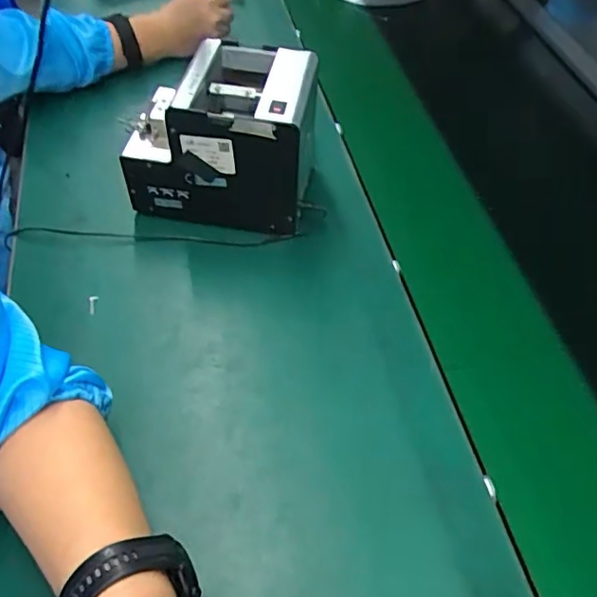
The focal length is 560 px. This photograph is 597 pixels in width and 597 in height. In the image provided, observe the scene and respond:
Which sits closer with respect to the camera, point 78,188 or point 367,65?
point 78,188

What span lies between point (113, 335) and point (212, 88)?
26.4 cm

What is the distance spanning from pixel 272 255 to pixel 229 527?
291mm

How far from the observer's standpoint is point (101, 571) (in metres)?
0.294

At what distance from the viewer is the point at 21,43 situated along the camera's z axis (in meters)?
0.688

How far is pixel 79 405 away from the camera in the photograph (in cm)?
39.0

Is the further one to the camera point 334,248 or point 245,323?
point 334,248

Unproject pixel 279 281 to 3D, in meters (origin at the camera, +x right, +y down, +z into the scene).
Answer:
(-0.021, -0.018, 0.599)

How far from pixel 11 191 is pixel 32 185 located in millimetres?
213

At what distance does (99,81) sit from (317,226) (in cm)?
38.3

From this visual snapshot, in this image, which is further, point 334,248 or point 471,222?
point 471,222

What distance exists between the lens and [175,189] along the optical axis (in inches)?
23.30

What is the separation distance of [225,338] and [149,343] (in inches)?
2.89

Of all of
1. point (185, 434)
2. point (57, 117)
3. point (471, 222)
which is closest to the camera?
point (185, 434)

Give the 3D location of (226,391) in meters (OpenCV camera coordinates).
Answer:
(-0.065, 0.084, 0.509)

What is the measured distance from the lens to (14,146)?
87.6 centimetres

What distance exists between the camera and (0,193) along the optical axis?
2.774ft

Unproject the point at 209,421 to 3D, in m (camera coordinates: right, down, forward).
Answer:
(-0.077, 0.107, 0.493)

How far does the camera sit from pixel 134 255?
604 millimetres

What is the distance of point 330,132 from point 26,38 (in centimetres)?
39.1

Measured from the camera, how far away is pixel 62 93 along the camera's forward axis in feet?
2.463

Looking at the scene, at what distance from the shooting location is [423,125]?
1087 millimetres

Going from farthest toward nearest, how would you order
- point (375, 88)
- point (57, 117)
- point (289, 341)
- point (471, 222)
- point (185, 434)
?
point (375, 88) > point (471, 222) > point (57, 117) > point (289, 341) > point (185, 434)
